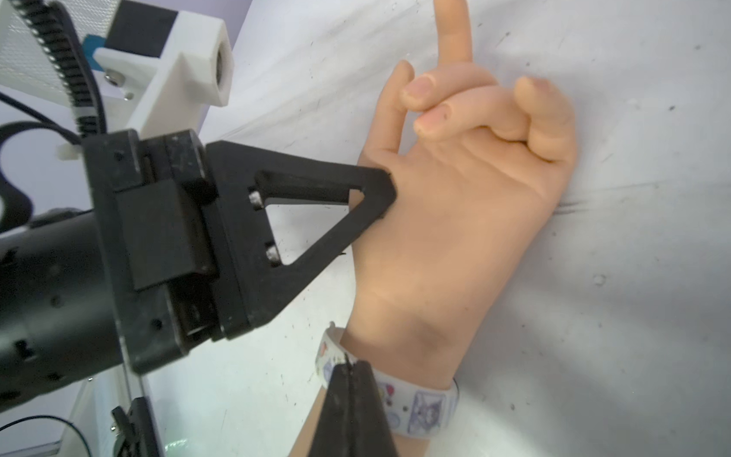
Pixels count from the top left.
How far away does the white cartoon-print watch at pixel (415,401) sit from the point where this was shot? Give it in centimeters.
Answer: 10.4cm
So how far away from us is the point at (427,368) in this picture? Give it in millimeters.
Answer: 115mm
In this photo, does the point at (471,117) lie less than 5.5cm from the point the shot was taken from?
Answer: No
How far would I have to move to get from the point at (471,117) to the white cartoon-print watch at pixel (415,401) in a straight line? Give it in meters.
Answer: 0.099m
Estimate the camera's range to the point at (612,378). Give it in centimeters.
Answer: 11.3cm
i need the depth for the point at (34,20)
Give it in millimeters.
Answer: 85mm
